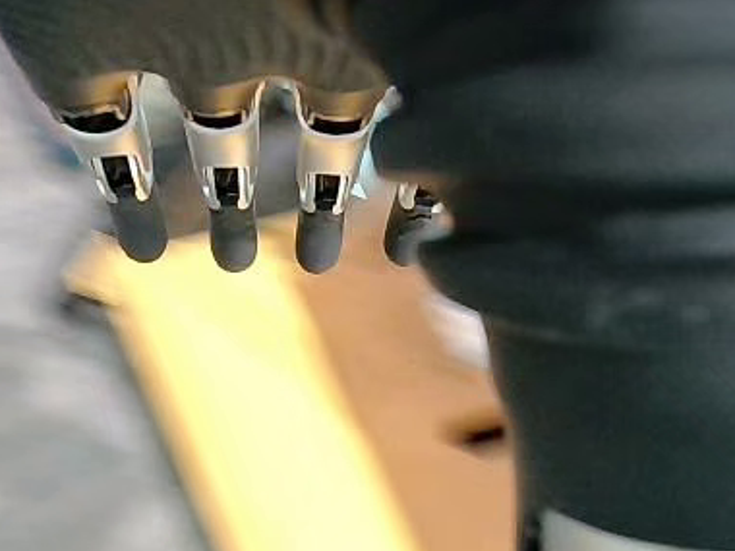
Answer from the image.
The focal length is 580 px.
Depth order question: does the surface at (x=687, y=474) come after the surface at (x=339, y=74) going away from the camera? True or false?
False
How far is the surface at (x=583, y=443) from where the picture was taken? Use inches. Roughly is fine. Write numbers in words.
Two inches
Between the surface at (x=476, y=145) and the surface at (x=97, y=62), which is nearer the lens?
The surface at (x=476, y=145)
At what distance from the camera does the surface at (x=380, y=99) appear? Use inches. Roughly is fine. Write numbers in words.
Four inches
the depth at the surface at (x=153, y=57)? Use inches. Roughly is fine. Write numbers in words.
Three inches
